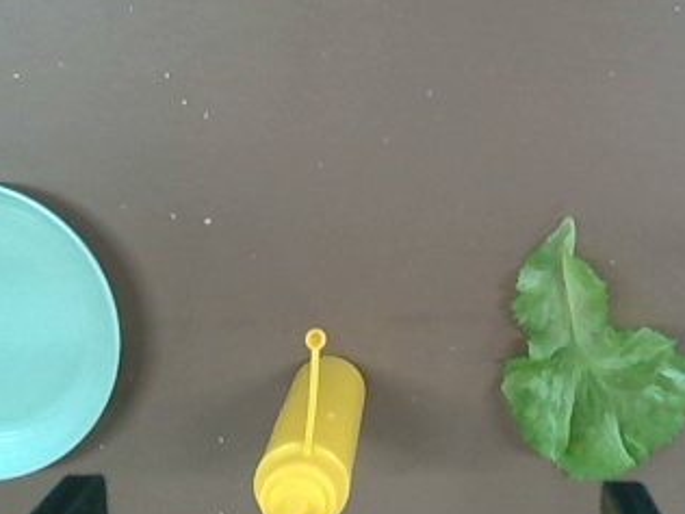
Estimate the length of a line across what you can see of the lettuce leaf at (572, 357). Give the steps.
Actual size ≈ 14.1 cm
Edge pixels: (517, 291), (652, 453)
Size in the image = √((652 - 517)² + (453 - 291)²) = 211 px
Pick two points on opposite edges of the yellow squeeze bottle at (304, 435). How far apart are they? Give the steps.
Actual size ≈ 4.7 cm
Edge pixels: (274, 424), (357, 456)
Size in the image = √((357 - 274)² + (456 - 424)²) = 89 px
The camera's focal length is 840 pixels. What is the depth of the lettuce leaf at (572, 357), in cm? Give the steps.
Depth = focal length · actual size / size in the image = 840 · 14.1 / 211 = 56.1 cm
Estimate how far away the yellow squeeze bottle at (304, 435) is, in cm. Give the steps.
Depth = focal length · actual size / size in the image = 840 · 4.7 / 89 = 44.4 cm
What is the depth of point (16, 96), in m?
0.532
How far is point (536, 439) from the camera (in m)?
0.530
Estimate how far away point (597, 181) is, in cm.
53.3
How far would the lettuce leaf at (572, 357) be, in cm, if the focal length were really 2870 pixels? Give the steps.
Depth = focal length · actual size / size in the image = 2870 · 14.1 / 211 = 191.8 cm
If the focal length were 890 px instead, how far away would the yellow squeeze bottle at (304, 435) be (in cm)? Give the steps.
Depth = focal length · actual size / size in the image = 890 · 4.7 / 89 = 47.0 cm
